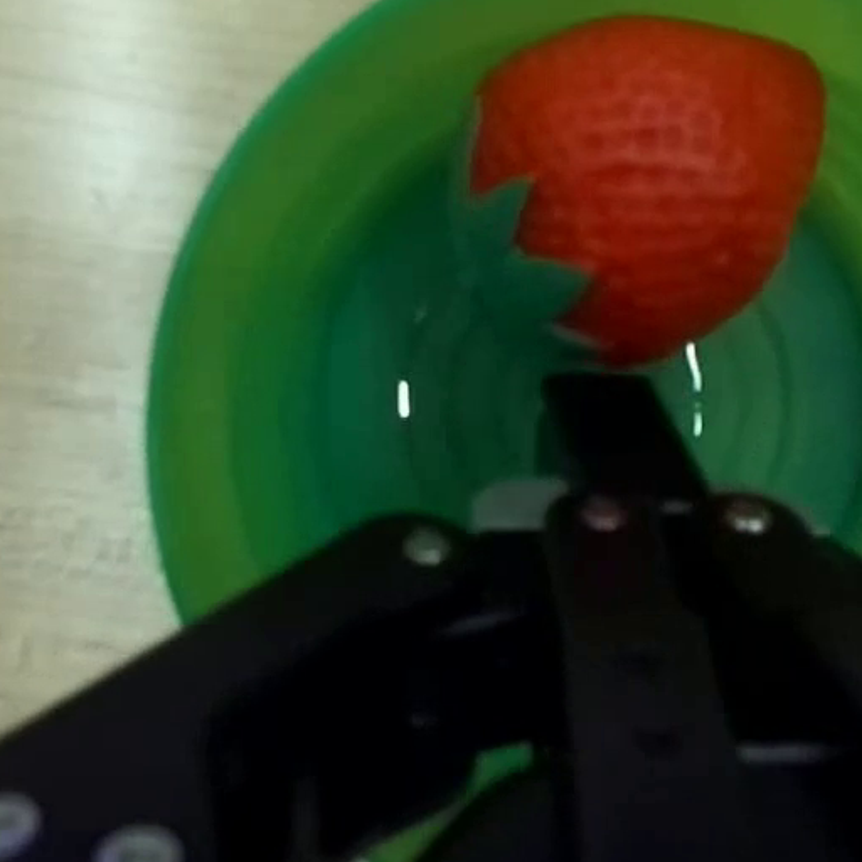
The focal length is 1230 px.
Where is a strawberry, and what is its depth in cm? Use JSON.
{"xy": [650, 115], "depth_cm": 14.6}
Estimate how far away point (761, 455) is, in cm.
18.9
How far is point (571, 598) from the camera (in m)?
0.106
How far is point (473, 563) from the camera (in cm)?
11.8
